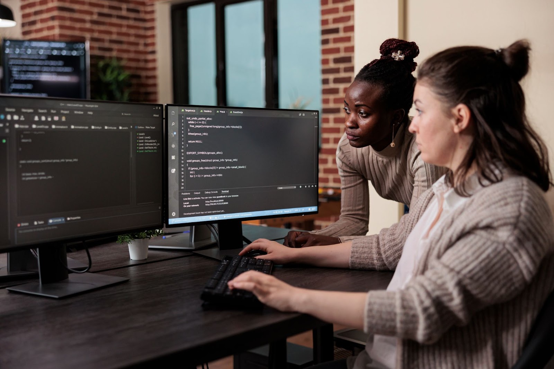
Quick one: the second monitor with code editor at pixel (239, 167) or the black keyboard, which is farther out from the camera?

Looks like the second monitor with code editor.

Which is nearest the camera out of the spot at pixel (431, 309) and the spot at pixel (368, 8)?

The spot at pixel (431, 309), by the look of it.

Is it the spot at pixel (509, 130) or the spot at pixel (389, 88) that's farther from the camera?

Probably the spot at pixel (389, 88).

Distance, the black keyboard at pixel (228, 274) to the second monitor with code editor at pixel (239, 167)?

Straight line: 0.53 m.

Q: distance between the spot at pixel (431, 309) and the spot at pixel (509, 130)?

Roughly 0.48 m in a straight line.

